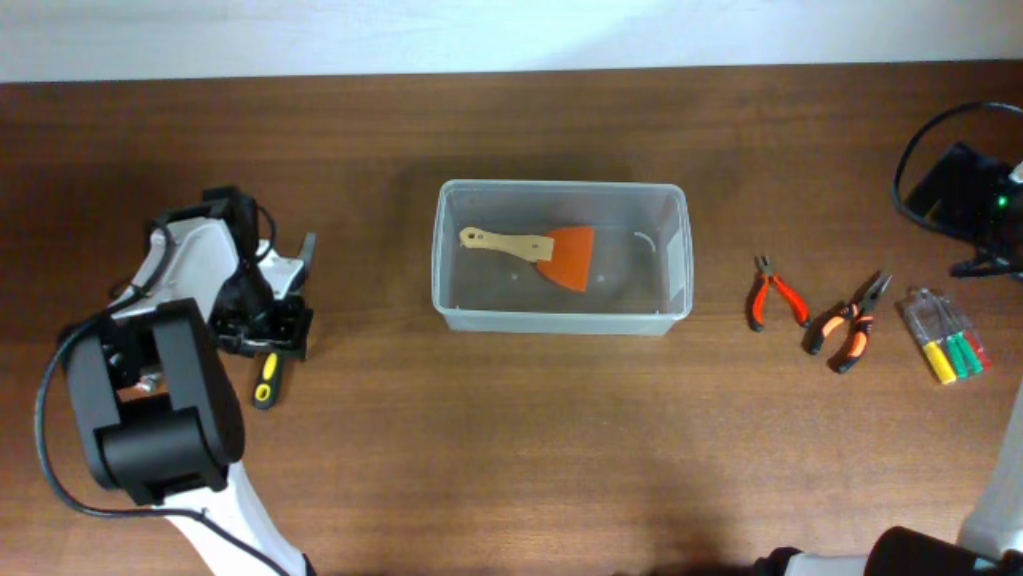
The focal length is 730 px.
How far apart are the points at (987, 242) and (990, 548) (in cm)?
27.6
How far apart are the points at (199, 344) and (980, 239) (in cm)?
60.6
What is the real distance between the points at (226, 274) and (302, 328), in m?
0.21
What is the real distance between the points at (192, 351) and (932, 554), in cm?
48.6
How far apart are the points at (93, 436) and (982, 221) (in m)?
0.68
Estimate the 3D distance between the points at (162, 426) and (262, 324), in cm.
32.1
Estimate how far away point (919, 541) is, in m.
0.45
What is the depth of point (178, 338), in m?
0.50
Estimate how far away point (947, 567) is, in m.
0.41
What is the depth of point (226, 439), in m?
0.52
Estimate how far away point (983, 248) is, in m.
0.59
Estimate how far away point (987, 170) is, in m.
0.59
